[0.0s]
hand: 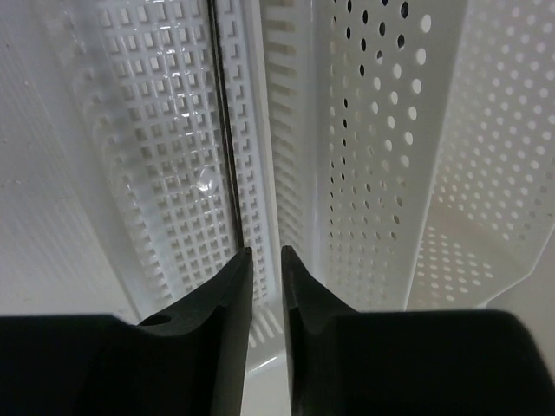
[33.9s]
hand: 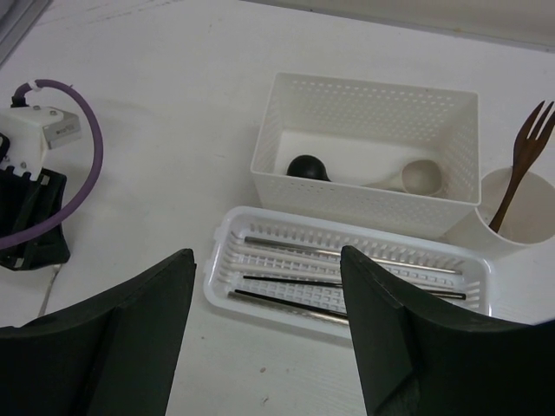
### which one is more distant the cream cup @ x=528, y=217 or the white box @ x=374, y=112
the white box

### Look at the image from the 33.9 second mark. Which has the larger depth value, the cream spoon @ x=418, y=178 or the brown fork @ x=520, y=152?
the cream spoon

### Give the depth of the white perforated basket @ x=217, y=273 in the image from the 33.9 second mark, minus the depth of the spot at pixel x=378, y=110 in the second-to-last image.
216 millimetres

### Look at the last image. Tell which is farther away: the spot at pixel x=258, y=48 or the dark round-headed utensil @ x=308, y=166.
the spot at pixel x=258, y=48

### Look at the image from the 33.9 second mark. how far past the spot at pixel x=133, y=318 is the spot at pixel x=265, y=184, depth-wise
242 millimetres

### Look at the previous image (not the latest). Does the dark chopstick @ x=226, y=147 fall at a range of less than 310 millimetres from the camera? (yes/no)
yes

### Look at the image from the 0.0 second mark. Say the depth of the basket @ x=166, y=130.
165 millimetres

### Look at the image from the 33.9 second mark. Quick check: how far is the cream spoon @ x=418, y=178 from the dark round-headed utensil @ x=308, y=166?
122 millimetres

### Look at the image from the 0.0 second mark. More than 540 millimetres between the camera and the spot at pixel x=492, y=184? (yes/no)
no

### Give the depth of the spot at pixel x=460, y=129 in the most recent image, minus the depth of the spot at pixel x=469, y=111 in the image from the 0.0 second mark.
119 millimetres

